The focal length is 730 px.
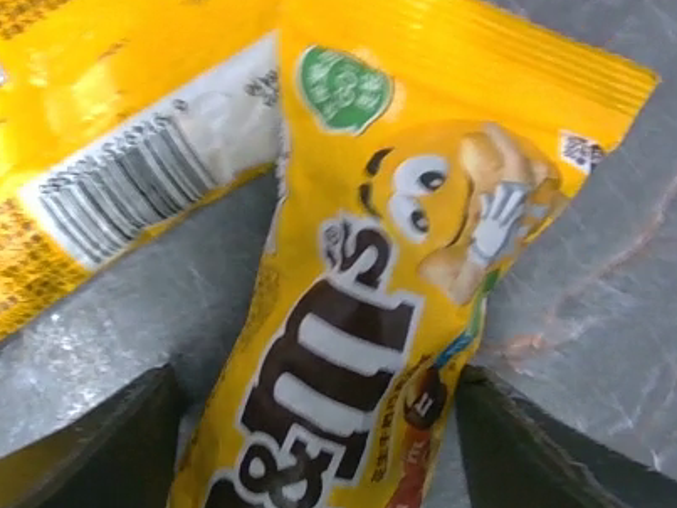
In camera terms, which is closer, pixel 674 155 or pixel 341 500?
pixel 341 500

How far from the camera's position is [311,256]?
0.117 m

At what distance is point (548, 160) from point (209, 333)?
0.250 ft

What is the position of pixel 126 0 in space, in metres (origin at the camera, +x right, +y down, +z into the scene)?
(-0.035, -0.042, 0.123)

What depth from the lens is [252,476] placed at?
4.78 inches

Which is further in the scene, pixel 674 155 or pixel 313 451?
pixel 674 155

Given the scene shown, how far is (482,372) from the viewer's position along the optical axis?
137mm

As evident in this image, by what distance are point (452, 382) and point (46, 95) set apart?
8.6 cm

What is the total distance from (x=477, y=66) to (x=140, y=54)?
0.056 metres

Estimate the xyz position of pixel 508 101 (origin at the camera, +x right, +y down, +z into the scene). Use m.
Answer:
(0.026, -0.023, 0.115)

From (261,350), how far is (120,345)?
44 mm

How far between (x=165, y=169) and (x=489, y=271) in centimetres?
5.9

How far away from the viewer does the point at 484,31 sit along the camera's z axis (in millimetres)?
115

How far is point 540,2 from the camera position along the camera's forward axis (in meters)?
0.148

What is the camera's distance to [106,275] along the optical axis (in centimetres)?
14.9

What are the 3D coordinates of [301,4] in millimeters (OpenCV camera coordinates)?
(-6, -39, 117)

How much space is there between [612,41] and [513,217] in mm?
57

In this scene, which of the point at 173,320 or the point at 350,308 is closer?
the point at 350,308

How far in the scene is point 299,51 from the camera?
0.116 metres

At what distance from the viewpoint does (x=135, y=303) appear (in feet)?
0.490

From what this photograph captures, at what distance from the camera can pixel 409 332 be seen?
0.384ft
